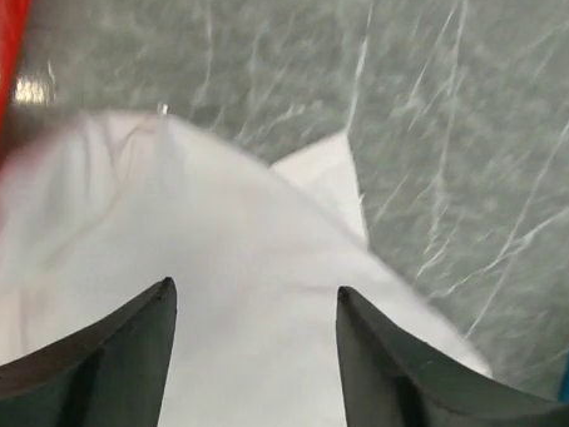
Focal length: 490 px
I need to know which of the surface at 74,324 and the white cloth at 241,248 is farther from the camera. The white cloth at 241,248.
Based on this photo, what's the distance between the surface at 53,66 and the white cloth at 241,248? 17.3 cm.
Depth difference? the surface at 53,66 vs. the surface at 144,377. 17.8 cm.
